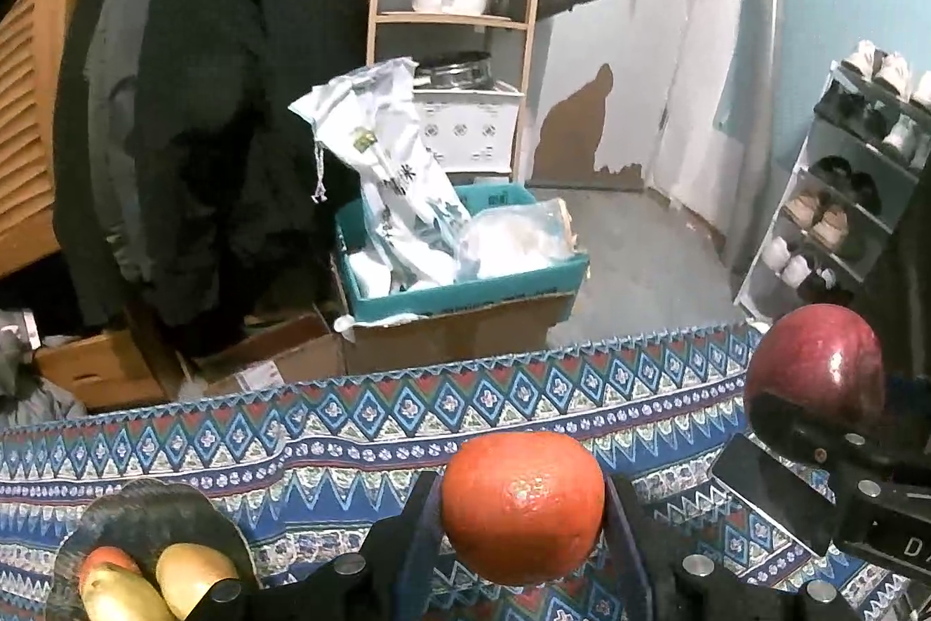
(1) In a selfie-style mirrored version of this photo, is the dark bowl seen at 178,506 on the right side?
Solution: yes
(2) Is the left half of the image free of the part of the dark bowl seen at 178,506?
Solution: no
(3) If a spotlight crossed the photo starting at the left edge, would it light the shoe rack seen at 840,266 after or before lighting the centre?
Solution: after
